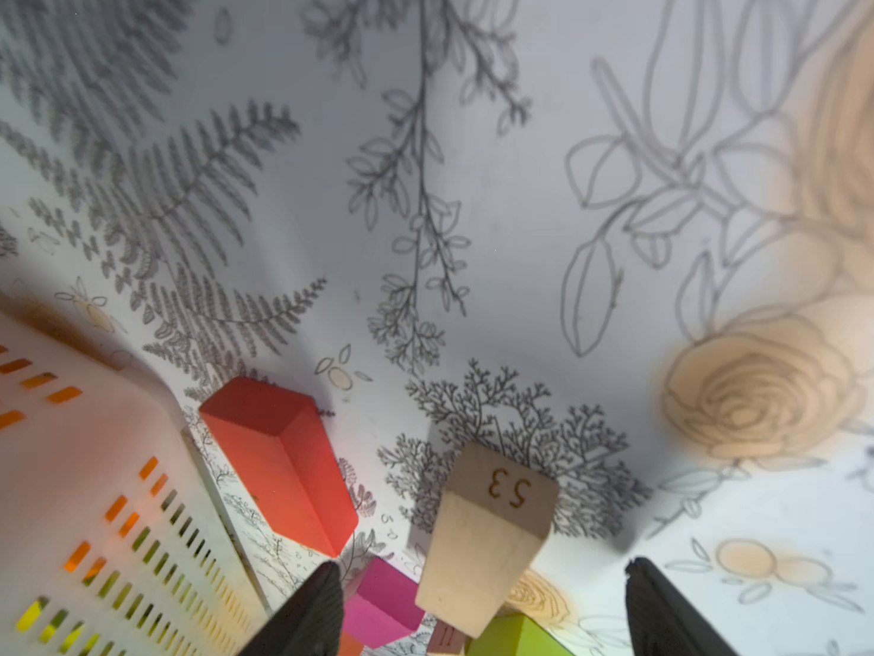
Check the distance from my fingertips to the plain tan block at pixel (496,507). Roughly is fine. 0.02 metres
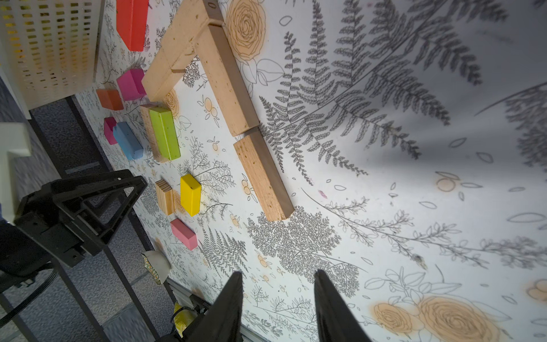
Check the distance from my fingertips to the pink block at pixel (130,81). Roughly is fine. 0.30 metres
